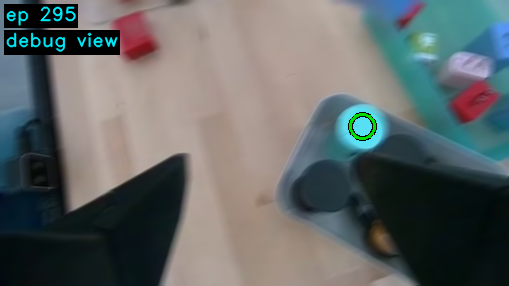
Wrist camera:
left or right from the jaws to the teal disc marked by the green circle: Right.
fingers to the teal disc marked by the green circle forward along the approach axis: 18 cm.
